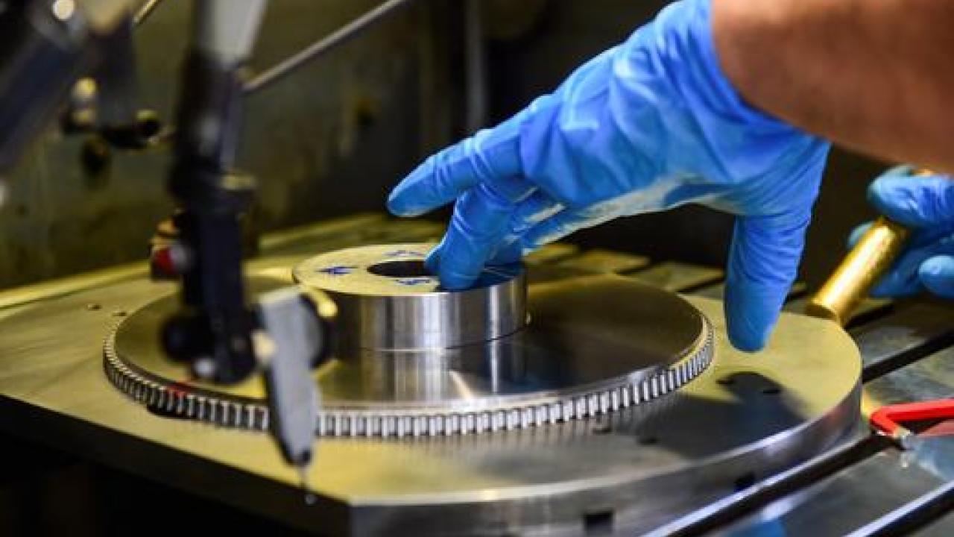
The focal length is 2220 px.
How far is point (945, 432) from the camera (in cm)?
100.5
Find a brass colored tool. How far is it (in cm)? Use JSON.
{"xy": [861, 269], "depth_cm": 115.8}
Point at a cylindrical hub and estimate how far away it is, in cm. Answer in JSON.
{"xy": [412, 299], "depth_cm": 99.3}
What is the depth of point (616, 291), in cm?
110.5
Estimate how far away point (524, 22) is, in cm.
140.2
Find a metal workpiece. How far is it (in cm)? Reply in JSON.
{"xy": [463, 376], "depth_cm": 97.1}
